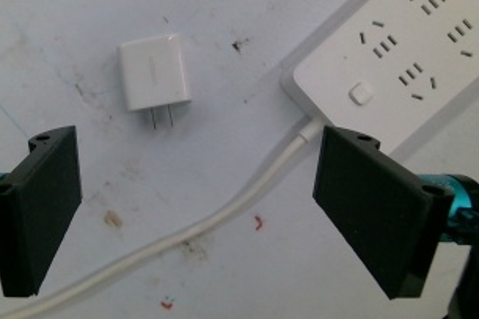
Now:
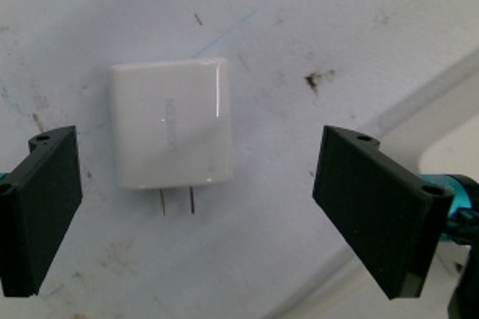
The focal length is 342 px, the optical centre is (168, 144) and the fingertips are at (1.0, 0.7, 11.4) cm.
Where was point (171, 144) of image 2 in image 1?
[154, 81]
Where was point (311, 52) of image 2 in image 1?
[233, 30]
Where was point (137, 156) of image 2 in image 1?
[136, 90]
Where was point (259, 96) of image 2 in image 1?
[206, 59]
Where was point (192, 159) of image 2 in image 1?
[166, 88]
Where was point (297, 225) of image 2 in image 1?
[242, 135]
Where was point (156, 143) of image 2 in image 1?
[145, 82]
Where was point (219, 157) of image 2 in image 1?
[181, 86]
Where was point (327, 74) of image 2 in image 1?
[244, 41]
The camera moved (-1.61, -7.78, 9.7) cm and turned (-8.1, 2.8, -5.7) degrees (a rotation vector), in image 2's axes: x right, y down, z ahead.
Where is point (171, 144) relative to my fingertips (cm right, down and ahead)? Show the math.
In image 1: (154, 81)
Lens distortion: small
Corrected for the turn = (154, 81) rotated by (8.1, -2.8, 5.7) degrees = (145, 27)
Disparity in y = 27 − 144 = -117 px
Pixels from centre = 27 − 144 = -117 px
Depth = (focal length × move down − pixels from centre × move ahead) ÷ disparity = (342 × (-7.78) − (-117) × 9.7) ÷ (-117) = (-2660.76 − (-1134.9)) ÷ (-117) = -1525.86 ÷ (-117) = 13.0 cm
Right of the camera = (x − centre x) × depth ÷ focal length = (171 − 168) × 13.0 ÷ 342 = 0.1 cm
Down from the camera = (y − centre y) × depth ÷ focal length = (144 − 144) × 13.0 ÷ 342 = 0.0 cm
From the fingertips = (right, down, depth) − fingertips = (0.1, 0.0, 13.0) − (1.0, 0.7, 11.4) = (-0.9, -0.7, 1.6) cm
Between the fingers? no
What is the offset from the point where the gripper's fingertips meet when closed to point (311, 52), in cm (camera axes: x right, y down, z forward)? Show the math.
In image 1: (233, 30)
Lens distortion: small
Corrected for the turn = (233, 30) rotated by (8.1, -2.8, 5.7) degrees = (233, -19)
Disparity in x = 233 − 311 = -78 px
Pixels from centre = 233 − 168 = 65 px
Depth = (focal length × move right − pixels from centre × move ahead) ÷ disparity = (342 × (-1.61) − 65 × 9.7) ÷ (-78) = (-550.62 − 630.5) ÷ (-78) = -1181.12 ÷ (-78) = 15.1 cm
Right of the camera = (x − centre x) × depth ÷ focal length = (311 − 168) × 15.1 ÷ 342 = 6.3 cm
Down from the camera = (y − centre y) × depth ÷ focal length = (52 − 144) × 15.1 ÷ 342 = -4.1 cm
From the fingertips = (right, down, depth) − fingertips = (6.3, -4.1, 15.1) − (1.0, 0.7, 11.4) = (5.3, -4.8, 3.7) cm
Between the fingers? no
